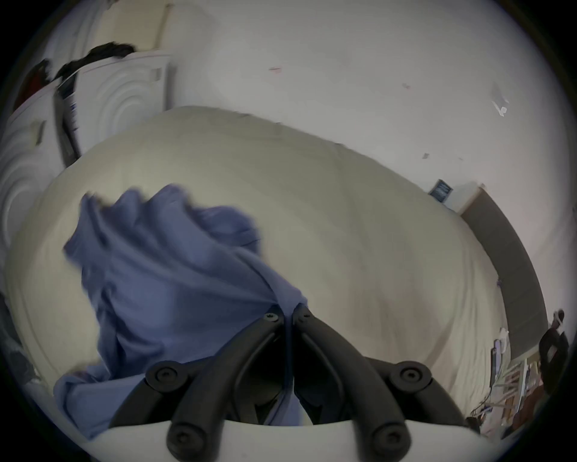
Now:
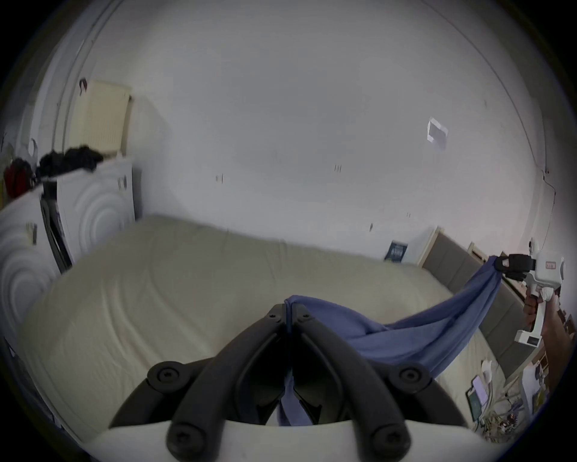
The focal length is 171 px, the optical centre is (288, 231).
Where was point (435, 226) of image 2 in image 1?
[479, 182]
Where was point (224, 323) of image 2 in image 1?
[292, 198]
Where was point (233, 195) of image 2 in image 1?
[286, 86]
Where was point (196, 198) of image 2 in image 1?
[240, 87]
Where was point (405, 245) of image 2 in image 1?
[450, 189]
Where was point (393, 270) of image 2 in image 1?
[439, 207]
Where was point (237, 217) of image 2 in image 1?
[287, 110]
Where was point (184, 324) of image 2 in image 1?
[233, 194]
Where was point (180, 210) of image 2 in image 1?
[217, 102]
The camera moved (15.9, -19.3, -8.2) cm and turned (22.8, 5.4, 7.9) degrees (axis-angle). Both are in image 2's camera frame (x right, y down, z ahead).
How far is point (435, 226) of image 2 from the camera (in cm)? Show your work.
Same point in image 1: (479, 182)
Lens distortion: too large to triangulate
Depth ≈ 103.5 cm
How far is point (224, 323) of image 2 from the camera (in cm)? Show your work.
Same point in image 1: (292, 198)
Lens distortion: too large to triangulate
Depth ≈ 42.7 cm
